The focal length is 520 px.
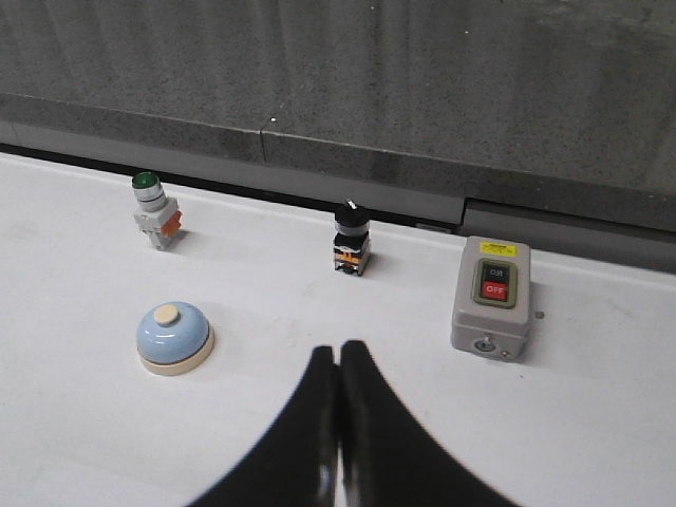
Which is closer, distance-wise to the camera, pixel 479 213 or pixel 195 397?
pixel 195 397

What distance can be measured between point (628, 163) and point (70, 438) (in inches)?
21.07

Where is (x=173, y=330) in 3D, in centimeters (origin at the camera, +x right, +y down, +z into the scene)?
(-13.2, 7.3, 42.7)

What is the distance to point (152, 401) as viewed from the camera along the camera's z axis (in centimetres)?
41.5

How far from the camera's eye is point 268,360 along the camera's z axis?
444mm

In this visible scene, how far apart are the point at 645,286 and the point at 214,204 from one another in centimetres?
46.1

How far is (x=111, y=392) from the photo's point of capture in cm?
42.2

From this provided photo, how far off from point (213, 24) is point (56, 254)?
0.446 metres

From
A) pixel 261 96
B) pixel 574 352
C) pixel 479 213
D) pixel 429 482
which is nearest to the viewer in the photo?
pixel 429 482

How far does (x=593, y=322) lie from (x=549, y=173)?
14.0 centimetres

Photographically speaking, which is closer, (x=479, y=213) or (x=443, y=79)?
(x=479, y=213)

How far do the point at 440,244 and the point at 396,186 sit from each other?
78 mm

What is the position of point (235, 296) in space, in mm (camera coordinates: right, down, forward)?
(-96, 53, 502)

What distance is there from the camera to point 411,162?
0.516 metres

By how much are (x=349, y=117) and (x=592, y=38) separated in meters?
0.416

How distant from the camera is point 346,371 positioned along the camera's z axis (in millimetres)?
97

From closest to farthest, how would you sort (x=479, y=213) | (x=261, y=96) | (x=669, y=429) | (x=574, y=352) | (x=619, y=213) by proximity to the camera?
(x=669, y=429) → (x=574, y=352) → (x=619, y=213) → (x=479, y=213) → (x=261, y=96)

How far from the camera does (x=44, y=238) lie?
1.876 feet

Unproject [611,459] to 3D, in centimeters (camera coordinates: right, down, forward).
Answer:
(19.7, 15.6, 37.4)

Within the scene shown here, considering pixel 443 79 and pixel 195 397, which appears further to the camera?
pixel 443 79

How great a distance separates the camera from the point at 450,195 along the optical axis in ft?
1.797

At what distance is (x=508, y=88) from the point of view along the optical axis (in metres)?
0.626

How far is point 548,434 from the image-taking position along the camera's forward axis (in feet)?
1.278
